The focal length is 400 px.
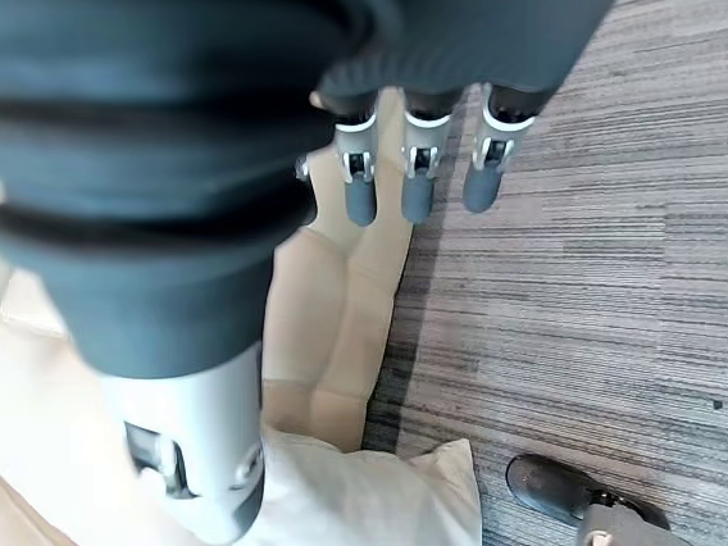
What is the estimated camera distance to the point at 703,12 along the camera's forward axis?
0.69m

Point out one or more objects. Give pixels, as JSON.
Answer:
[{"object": "white cushion", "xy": [371, 517]}]

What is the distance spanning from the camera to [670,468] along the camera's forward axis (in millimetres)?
511

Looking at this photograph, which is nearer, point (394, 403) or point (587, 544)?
point (587, 544)

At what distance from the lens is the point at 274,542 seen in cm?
30.6

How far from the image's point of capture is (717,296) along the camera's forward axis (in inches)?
21.87

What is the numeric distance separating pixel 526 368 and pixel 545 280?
143mm

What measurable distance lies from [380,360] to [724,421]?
1.438 ft

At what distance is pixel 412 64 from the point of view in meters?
0.07

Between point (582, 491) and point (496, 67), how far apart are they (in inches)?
23.25

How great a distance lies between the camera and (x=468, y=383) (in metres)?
0.65

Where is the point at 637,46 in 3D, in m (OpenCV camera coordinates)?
(0.451, -0.372, 0.718)

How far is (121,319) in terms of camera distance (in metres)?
0.04

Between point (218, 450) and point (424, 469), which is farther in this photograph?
point (424, 469)

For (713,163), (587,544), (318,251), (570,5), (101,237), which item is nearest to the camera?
(101,237)

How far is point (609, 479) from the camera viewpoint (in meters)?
0.53

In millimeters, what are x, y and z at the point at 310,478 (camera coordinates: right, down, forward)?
(-44, 175, 331)

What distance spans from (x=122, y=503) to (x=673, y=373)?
0.68m
